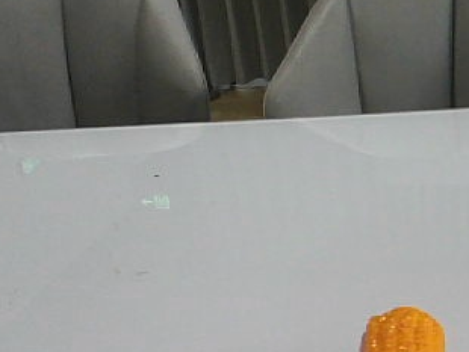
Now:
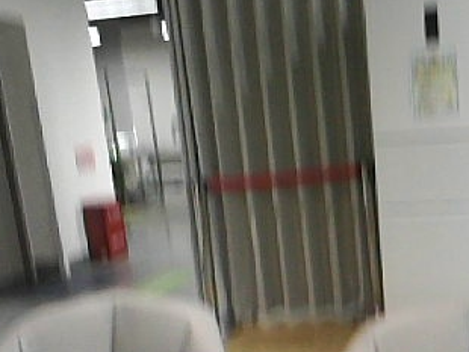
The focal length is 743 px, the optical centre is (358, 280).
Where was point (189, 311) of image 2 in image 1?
out of view
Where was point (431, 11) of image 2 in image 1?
out of view
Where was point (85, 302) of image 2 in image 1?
out of view
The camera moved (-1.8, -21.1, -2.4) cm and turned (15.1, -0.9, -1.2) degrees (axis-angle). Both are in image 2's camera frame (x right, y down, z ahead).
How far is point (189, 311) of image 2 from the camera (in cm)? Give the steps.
Same point in image 1: out of view, so can't triangulate
Estimated depth ≈ 128.0 cm
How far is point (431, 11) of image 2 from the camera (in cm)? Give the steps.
Same point in image 1: out of view, so can't triangulate
Estimated depth ≈ 292.1 cm
